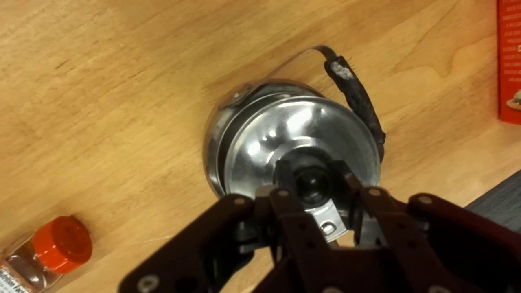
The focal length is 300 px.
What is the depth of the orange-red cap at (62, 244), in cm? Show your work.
Actual size ≈ 4.2 cm
Opposite edges: (49, 222), (76, 267)
Apparent size = √((76 - 49)² + (267 - 222)²) = 52 px
Depth = focal length × actual size / apparent size = 300 × 4.2 / 52 = 24.2 cm
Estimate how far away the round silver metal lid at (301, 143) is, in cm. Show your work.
Actual size ≈ 8.6 cm
Opposite edges: (227, 151), (372, 137)
Apparent size = √((372 - 227)² + (151 - 137)²) = 146 px
Depth = focal length × actual size / apparent size = 300 × 8.6 / 146 = 17.7 cm
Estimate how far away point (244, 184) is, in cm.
17.6
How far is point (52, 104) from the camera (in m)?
0.235
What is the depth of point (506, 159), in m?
0.334
